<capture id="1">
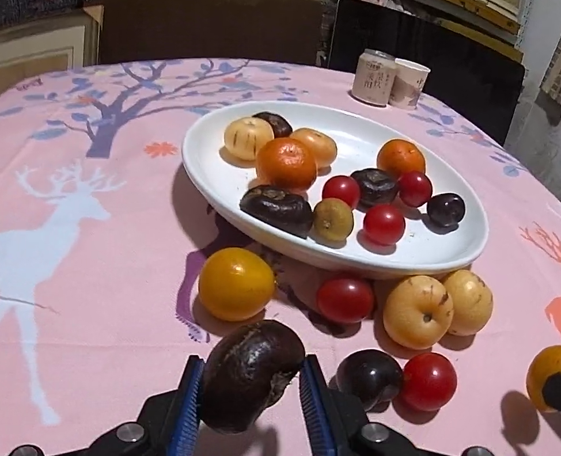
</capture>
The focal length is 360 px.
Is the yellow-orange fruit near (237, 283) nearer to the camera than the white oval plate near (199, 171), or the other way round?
That would be the yellow-orange fruit.
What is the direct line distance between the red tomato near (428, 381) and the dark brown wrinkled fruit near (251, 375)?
10 cm or so.
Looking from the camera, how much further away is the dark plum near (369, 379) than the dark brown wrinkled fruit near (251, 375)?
Approximately 5 cm.
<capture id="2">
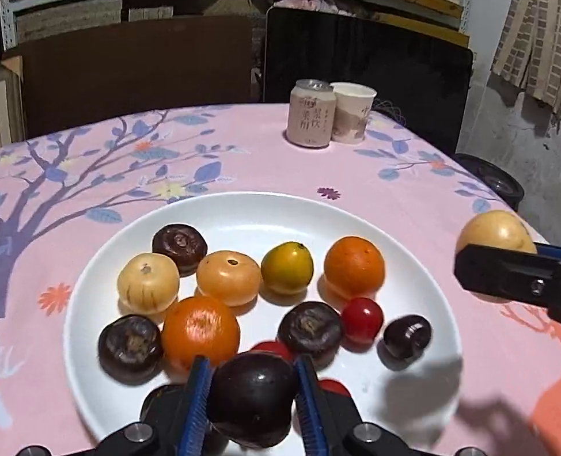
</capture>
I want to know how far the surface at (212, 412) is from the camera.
Somewhere near 10 cm.
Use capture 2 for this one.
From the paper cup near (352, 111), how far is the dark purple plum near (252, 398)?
Looks like 47 cm.
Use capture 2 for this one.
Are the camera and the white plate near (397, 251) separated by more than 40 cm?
no
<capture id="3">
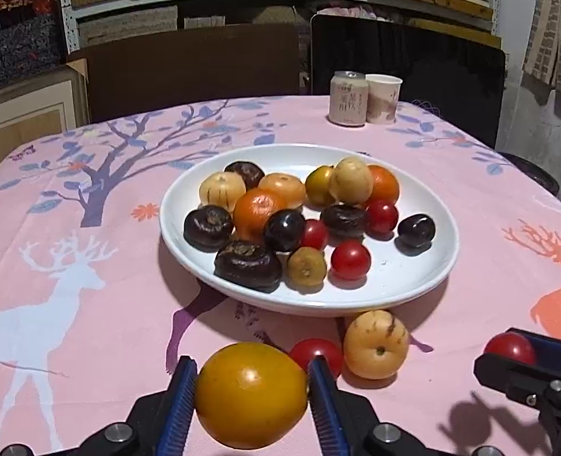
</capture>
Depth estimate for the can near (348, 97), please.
Depth: 55 cm.
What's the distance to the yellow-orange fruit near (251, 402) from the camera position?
9 cm, roughly.
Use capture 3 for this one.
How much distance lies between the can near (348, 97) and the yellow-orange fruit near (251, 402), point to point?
roughly 54 cm
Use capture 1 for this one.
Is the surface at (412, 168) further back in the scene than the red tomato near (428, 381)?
yes
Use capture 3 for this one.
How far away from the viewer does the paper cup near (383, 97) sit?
Somewhere near 57 cm.
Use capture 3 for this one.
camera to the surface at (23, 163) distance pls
It's 47 cm away.
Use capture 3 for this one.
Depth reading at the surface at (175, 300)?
It's 25 cm away.
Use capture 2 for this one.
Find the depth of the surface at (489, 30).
Looks like 125 cm.
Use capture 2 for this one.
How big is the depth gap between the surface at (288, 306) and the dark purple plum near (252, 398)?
Just about 15 cm.
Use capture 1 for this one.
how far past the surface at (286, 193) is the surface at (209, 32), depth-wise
I'd say 93 cm.
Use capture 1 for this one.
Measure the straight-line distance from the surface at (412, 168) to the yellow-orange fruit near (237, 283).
Somewhere around 20 cm.
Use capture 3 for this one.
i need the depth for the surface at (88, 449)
6 cm from the camera.
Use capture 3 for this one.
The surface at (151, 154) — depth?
Looks like 47 cm.
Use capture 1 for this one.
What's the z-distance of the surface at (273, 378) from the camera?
Somewhere near 9 cm.
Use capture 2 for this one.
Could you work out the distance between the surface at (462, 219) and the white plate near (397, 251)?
Roughly 17 cm.
